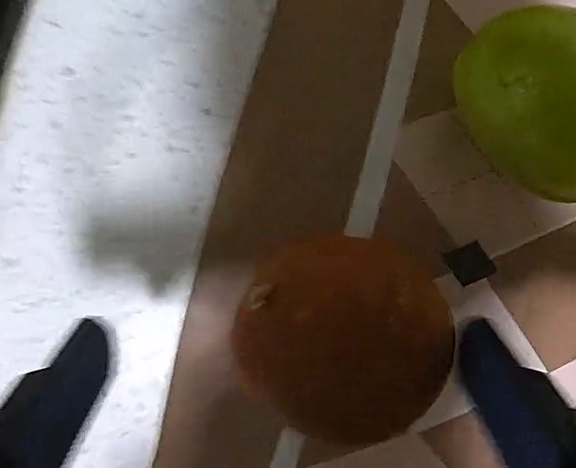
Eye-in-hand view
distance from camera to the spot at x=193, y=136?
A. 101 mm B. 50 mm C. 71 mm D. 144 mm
D.
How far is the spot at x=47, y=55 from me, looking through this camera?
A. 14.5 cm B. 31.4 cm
A.
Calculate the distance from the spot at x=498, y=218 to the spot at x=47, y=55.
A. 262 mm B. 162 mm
B.
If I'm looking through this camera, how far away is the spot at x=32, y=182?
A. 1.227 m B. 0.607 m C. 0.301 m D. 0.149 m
D.
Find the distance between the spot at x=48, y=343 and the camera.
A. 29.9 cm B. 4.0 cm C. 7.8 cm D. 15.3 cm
D.
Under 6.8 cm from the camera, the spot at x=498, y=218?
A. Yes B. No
B.
